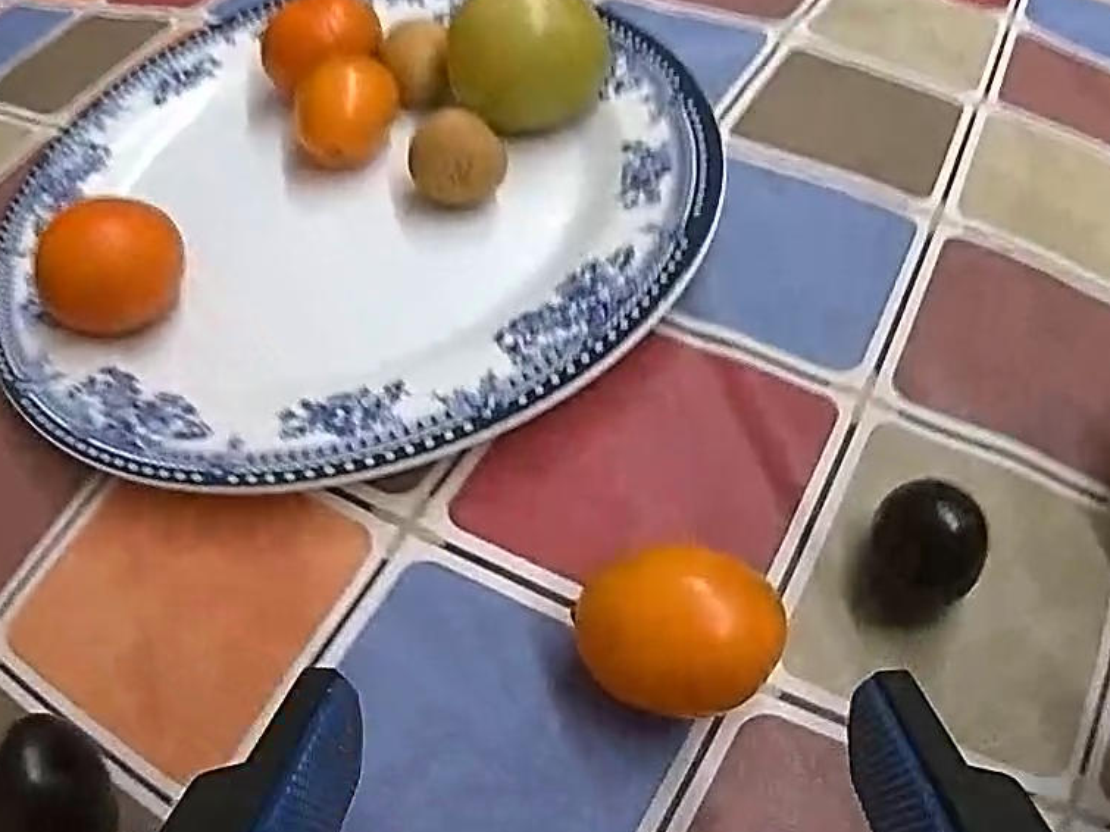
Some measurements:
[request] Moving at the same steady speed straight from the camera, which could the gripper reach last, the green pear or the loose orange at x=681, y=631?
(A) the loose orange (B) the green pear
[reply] B
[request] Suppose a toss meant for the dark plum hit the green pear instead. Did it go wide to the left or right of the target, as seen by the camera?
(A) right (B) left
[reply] A
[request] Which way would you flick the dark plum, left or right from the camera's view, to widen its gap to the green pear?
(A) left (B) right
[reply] A
